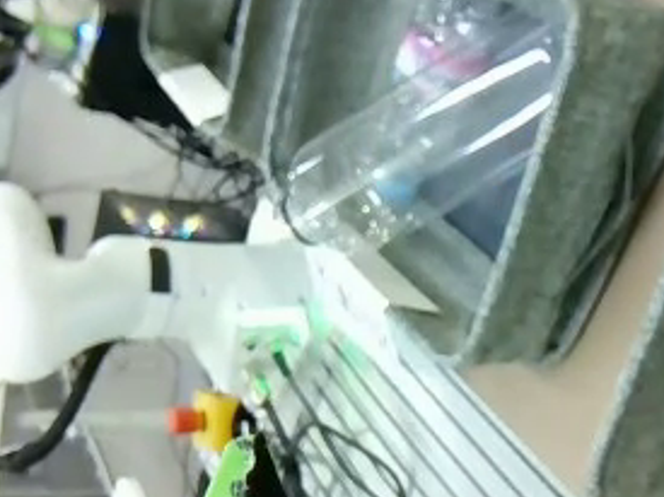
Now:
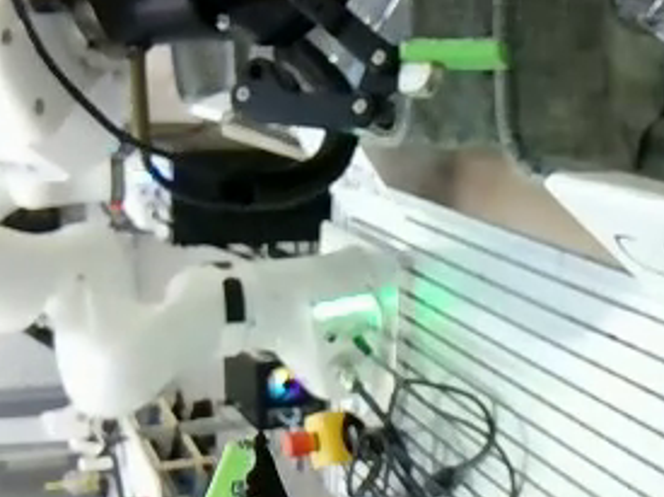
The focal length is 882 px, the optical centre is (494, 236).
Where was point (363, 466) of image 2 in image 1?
hidden
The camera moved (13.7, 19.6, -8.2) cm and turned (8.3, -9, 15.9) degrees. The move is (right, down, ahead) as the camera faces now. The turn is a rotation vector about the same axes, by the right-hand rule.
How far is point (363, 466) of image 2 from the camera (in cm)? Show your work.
Same point in image 1: hidden, so can't triangulate
Depth ≈ 115.0 cm
